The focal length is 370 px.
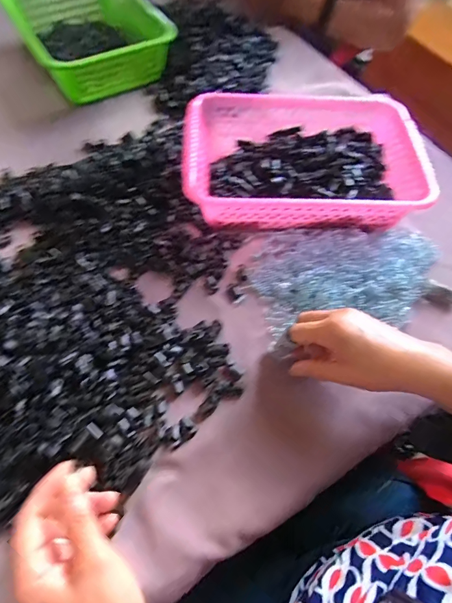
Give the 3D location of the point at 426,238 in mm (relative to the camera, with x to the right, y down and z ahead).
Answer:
(275, -85, 512)

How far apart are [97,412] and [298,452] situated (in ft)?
0.67

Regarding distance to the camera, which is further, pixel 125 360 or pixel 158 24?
pixel 158 24

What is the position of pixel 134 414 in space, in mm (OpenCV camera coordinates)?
(-93, 115, 365)

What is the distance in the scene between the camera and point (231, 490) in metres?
0.34

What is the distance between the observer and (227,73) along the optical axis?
68.5 centimetres

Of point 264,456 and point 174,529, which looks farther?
point 264,456

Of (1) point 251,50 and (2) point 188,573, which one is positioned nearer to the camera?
(2) point 188,573

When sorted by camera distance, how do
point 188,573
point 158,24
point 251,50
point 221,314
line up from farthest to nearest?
point 251,50, point 158,24, point 221,314, point 188,573

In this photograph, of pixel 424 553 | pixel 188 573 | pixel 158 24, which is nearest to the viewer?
pixel 424 553

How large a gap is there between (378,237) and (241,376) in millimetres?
267

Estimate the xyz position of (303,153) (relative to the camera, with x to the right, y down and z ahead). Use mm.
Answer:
(112, -212, 541)

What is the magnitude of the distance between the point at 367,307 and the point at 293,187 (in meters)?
0.19

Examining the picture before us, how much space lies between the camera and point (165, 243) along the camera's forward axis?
0.48m

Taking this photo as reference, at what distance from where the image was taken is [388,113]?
55.0 centimetres

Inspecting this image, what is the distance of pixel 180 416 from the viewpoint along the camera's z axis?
0.37 meters

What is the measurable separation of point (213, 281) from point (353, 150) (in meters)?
0.29

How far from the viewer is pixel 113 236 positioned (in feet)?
1.57

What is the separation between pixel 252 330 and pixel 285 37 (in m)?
0.69

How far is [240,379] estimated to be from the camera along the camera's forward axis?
394 mm

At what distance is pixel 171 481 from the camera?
336mm

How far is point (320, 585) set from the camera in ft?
0.99

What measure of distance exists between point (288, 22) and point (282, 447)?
2.833 ft
